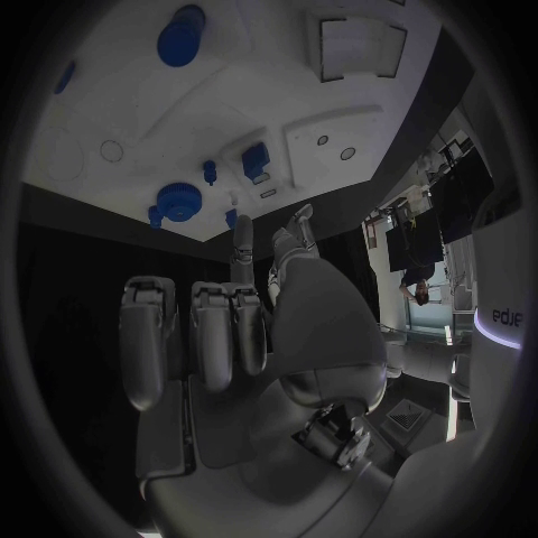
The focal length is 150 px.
Input: Could you estimate the x, y, z coordinates of the round blue knob relative to the camera? I'd like them in millimeters, and the axes are x right, y down, z forward.
Output: (-108, -66, 162)
